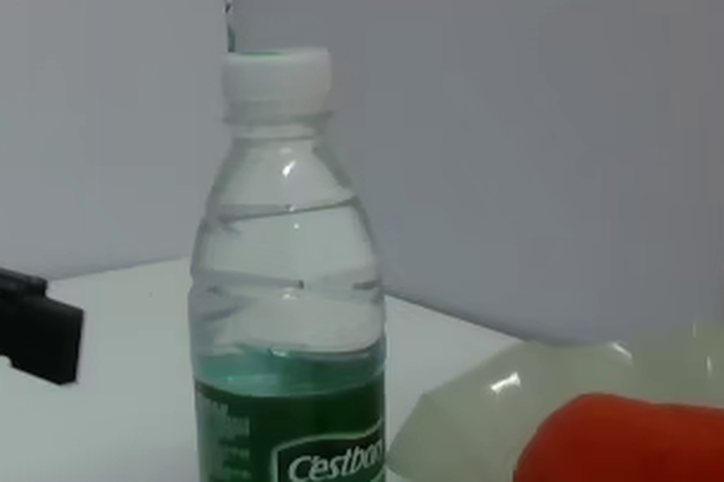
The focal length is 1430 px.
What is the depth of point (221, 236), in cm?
42.1
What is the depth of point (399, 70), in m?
0.793
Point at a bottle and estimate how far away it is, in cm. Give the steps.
Position in the image: (288, 297)
Edge pixels: (194, 350), (383, 341)
Span in the image = √((383 − 194)² + (350 − 341)²) = 189 px
True span ≈ 5.6 cm
Depth = focal length × true span / span in the image = 1430 × 5.6 / 189 = 42.4 cm
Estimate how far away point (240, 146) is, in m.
0.421
